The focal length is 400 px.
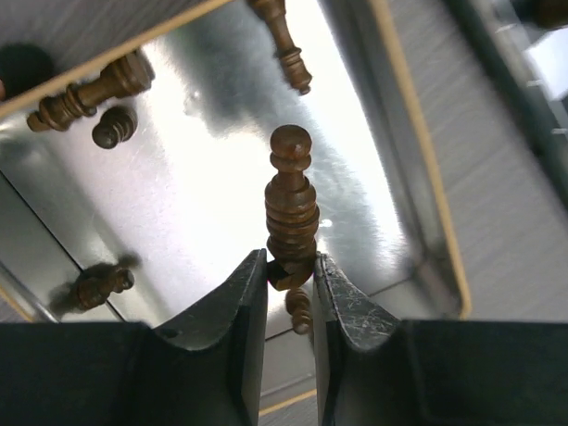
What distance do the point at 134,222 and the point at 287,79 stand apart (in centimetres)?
11.2

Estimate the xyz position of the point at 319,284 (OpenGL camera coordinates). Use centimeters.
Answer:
(1.0, -1.9, -10.8)

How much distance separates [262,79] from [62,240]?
0.450ft

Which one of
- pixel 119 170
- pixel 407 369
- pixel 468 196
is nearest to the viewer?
pixel 407 369

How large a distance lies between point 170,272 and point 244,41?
13.3 cm

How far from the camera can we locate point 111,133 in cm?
17.2

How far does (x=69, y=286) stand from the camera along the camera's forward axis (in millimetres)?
219

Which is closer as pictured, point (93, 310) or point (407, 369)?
point (407, 369)

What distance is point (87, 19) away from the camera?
0.176m

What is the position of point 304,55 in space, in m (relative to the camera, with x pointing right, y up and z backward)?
(0.010, 0.075, -0.189)

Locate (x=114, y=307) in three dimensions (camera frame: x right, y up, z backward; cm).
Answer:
(-9.7, -5.5, -23.3)

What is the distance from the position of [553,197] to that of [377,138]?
12.2 centimetres

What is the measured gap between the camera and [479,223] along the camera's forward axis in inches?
9.51

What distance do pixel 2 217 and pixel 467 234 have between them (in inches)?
10.26

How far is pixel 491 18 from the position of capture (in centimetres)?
17.6

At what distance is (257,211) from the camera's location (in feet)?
0.728

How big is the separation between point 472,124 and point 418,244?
0.076m

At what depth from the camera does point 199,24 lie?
18.0 cm

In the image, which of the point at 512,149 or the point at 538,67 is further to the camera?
the point at 512,149

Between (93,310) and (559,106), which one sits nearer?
(559,106)

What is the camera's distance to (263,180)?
214mm

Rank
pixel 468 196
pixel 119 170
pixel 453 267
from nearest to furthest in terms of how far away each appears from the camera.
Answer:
1. pixel 453 267
2. pixel 119 170
3. pixel 468 196

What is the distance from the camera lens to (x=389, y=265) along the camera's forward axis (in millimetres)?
245
